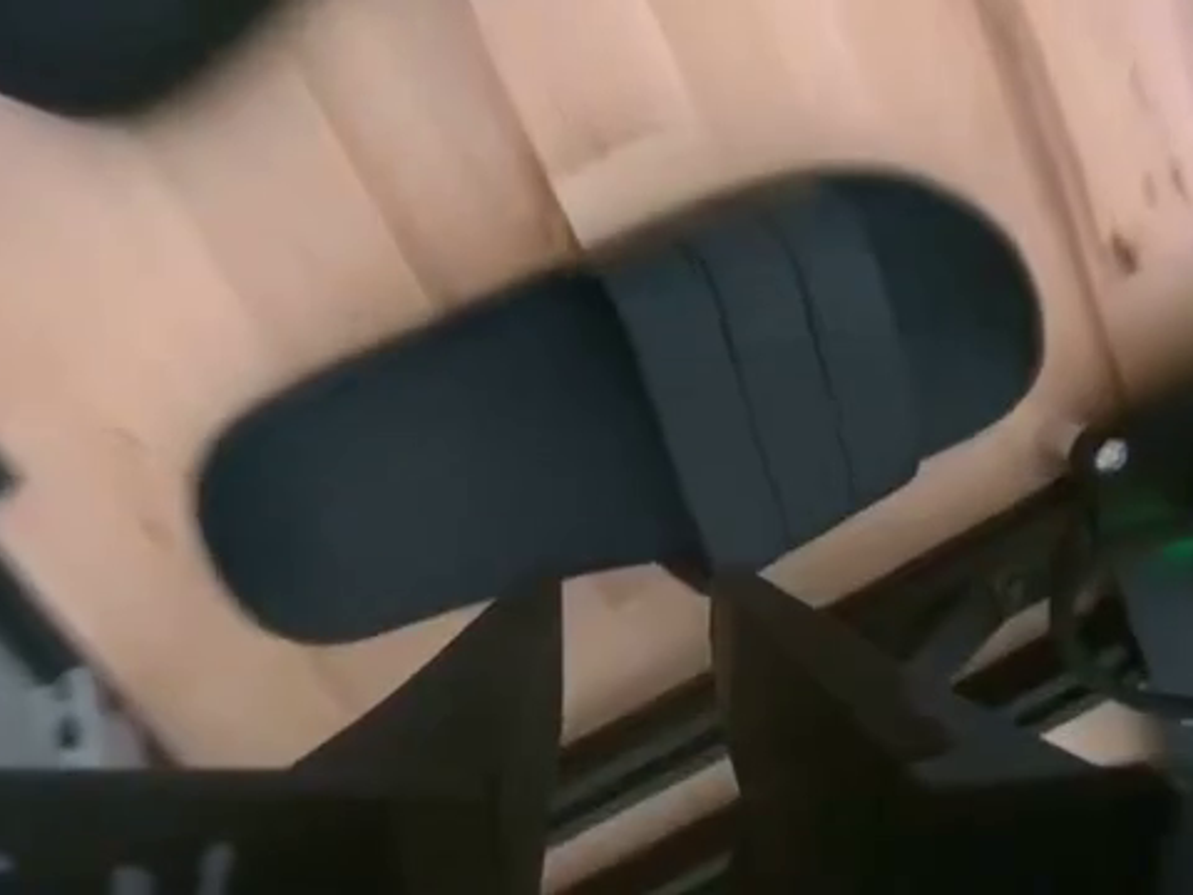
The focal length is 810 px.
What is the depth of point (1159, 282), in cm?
26.7
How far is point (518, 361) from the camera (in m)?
0.230
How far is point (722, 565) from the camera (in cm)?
22.0
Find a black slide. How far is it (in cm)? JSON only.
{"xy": [679, 401], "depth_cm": 20.8}
